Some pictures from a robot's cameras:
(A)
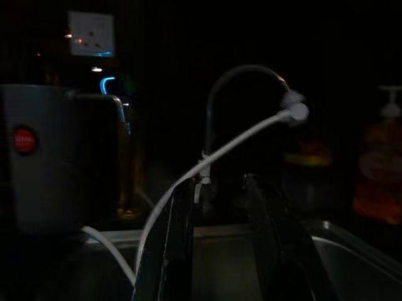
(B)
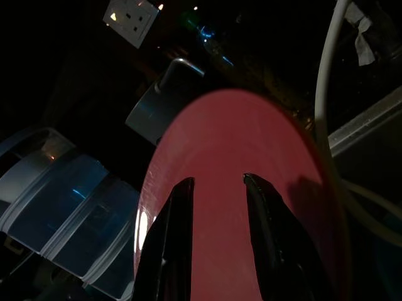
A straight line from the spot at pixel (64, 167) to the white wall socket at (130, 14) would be fourteen inches long.
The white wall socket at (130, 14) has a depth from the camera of eighteen inches.
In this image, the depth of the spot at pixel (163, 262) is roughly three inches.
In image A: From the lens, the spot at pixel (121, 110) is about fifteen inches away.
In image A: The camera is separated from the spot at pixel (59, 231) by seventeen inches.
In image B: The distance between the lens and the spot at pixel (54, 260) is twenty-one inches.
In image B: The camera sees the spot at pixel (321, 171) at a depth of four inches.
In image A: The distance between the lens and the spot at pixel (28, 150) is sixteen inches.
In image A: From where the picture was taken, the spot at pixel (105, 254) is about eighteen inches away.
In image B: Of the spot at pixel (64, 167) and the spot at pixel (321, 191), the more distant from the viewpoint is the spot at pixel (64, 167).
